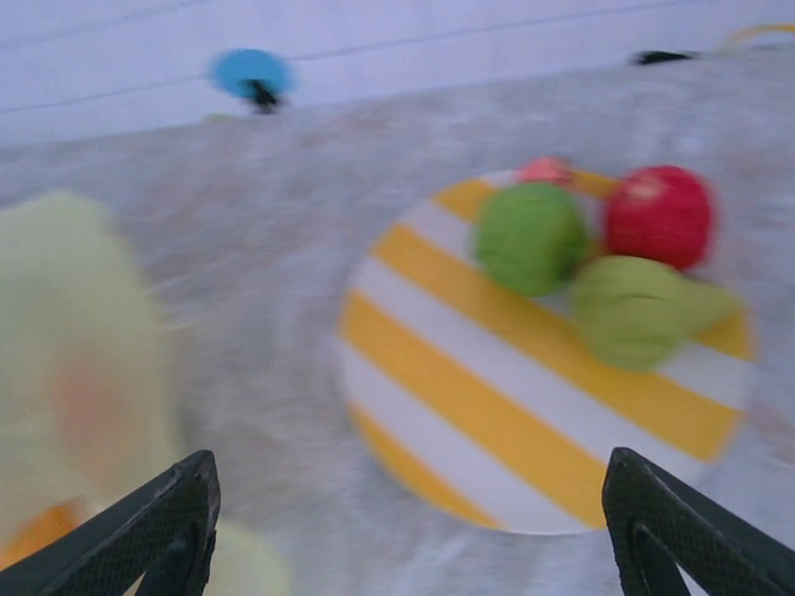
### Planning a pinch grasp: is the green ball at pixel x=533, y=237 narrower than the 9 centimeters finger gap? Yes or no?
yes

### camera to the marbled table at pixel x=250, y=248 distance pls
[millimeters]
420 millimeters

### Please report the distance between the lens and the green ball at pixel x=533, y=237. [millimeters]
277 millimeters

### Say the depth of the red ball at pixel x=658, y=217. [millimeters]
266 millimeters

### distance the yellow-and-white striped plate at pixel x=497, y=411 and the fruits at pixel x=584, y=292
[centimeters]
8.9 centimeters

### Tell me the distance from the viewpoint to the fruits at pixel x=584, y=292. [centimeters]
27.7 centimeters

